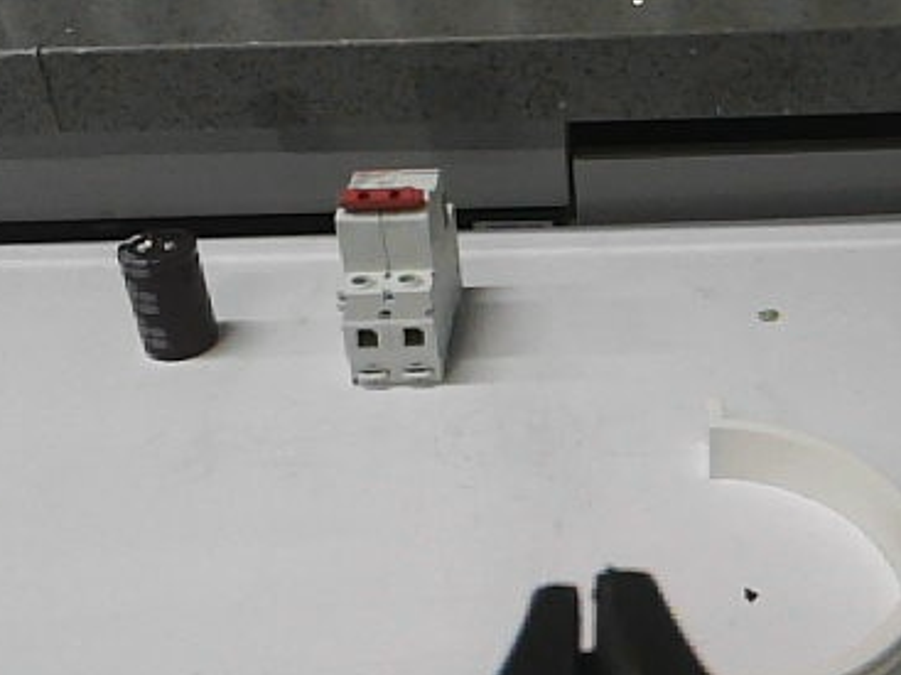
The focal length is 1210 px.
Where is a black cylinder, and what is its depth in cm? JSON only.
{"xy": [163, 273], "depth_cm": 47.6}
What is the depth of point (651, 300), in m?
0.52
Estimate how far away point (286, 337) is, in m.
0.51
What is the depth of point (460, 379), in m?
0.47
